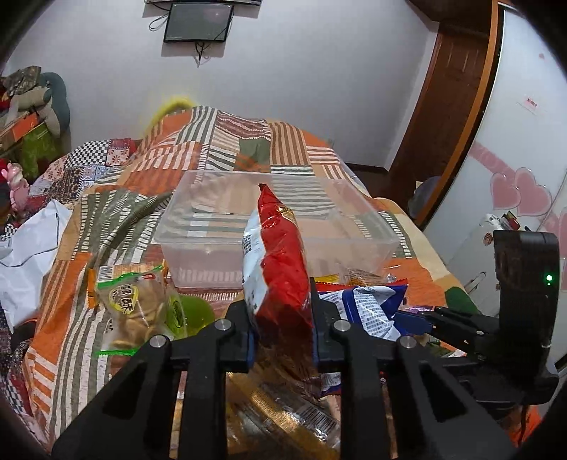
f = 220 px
**Question:** I want to know how far the spot at 279,47 is from the camera.
A) 3.7 ft
B) 2.5 ft
**Answer:** A

**Question:** Which is the far one, the spot at 420,318 or the spot at 351,159?
A) the spot at 420,318
B) the spot at 351,159
**Answer:** B

**Question:** i need the depth for the spot at 407,171
A) 3.5 ft
B) 6.5 ft
C) 12.0 ft
D) 22.2 ft
**Answer:** B

**Question:** how far away is the spot at 360,102 from the camera in this shot
A) 9.5 ft
B) 5.3 ft
C) 3.0 ft
**Answer:** B

**Question:** From where this photo was taken, how far away is the spot at 359,133?
A) 9.9 ft
B) 25.9 ft
C) 6.1 ft
D) 16.0 ft
**Answer:** C

